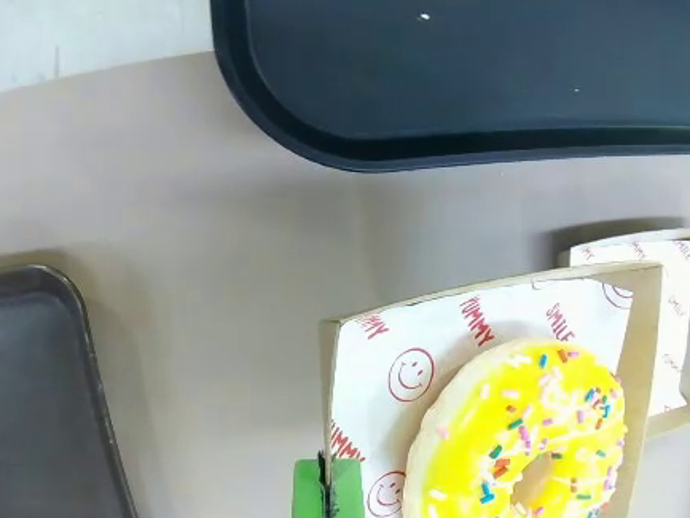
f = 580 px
the spot at pixel (614, 341) camera distance: 19.9 centimeters.
the spot at pixel (287, 483) depth: 35.8 centimeters.
the spot at pixel (102, 179) → the spot at pixel (450, 101) length: 20.5 centimeters.
point-to-point distance the spot at pixel (332, 78)–the spot at pixel (287, 483): 25.3 centimeters.
Euclidean the spot at pixel (614, 341)–the spot at pixel (11, 0): 37.1 centimeters.
distance from camera to the spot at pixel (102, 179): 31.5 centimeters.
the spot at pixel (88, 86) depth estimate: 30.7 centimeters.
sensor-to-spot at pixel (450, 101) distance: 32.2 centimeters.
